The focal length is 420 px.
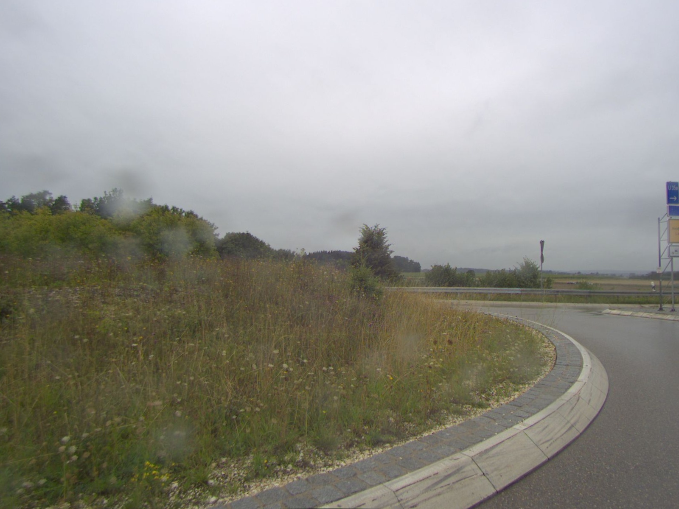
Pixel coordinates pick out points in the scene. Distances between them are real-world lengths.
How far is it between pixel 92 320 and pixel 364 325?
3.77 metres

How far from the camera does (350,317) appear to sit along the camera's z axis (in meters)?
7.62

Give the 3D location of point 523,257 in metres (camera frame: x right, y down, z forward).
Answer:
(13.55, 0.19, 31.03)

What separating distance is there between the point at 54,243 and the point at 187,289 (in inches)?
194

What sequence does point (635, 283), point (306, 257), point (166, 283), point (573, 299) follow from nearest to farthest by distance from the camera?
point (166, 283), point (306, 257), point (573, 299), point (635, 283)

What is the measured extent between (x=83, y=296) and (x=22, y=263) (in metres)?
3.26

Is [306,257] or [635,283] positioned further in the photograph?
[635,283]

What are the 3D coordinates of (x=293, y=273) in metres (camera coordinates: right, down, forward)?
(-1.20, 0.47, 10.79)

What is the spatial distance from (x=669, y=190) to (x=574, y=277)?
13.2m

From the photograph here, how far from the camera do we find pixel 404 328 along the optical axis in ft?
23.6

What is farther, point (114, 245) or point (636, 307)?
point (636, 307)

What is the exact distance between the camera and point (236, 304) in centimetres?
675

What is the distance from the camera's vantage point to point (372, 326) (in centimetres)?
713

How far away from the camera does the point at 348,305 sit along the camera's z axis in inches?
319

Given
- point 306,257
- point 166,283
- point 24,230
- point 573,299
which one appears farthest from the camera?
point 573,299

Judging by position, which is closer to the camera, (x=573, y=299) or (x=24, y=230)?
(x=24, y=230)

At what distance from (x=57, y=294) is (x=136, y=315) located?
157 centimetres

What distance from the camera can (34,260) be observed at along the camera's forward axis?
323 inches

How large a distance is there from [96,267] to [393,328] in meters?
5.44

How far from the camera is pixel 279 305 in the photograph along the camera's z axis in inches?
279

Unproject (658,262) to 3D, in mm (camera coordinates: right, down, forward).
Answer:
(13715, 328, 18182)

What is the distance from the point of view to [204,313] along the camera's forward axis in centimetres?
618

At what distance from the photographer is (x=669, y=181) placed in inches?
704
